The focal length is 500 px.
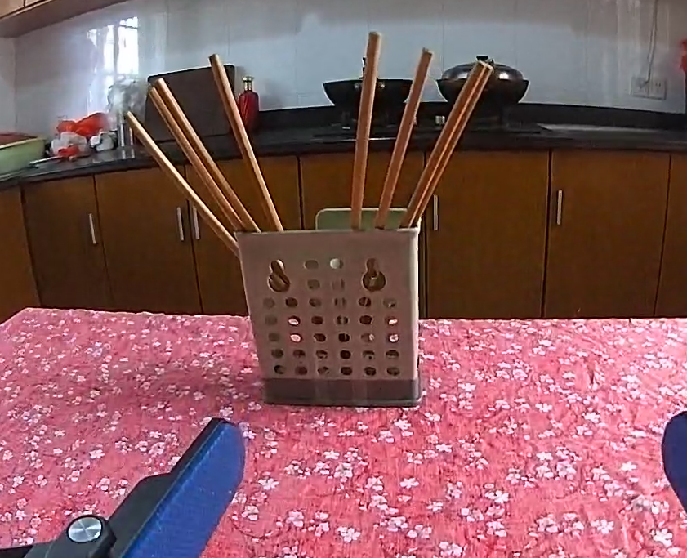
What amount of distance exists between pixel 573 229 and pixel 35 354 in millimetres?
1423

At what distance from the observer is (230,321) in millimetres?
557

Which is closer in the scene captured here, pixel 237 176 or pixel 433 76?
pixel 237 176

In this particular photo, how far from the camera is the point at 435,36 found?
1799 mm

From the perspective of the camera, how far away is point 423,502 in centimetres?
27.7

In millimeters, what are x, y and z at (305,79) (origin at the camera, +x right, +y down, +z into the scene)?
(-179, -791, 1919)

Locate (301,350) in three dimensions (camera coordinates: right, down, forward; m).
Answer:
(-0.033, 0.054, 0.383)

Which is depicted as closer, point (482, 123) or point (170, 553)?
point (170, 553)

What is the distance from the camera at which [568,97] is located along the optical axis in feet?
5.879

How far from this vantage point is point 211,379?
439mm

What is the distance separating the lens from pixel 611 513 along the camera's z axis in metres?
0.240

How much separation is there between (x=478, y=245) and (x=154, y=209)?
1040 millimetres

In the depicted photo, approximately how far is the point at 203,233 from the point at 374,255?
132.0 cm

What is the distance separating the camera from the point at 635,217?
1378mm

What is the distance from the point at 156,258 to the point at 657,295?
1.685 metres

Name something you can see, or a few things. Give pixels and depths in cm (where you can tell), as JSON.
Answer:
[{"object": "chopsticks", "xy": [247, 154]}, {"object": "floral cloth", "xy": [537, 521], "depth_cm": 24.7}, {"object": "perforated holder", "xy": [333, 313], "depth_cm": 36.2}]

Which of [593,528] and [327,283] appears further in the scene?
[327,283]

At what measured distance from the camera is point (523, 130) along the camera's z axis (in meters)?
1.438
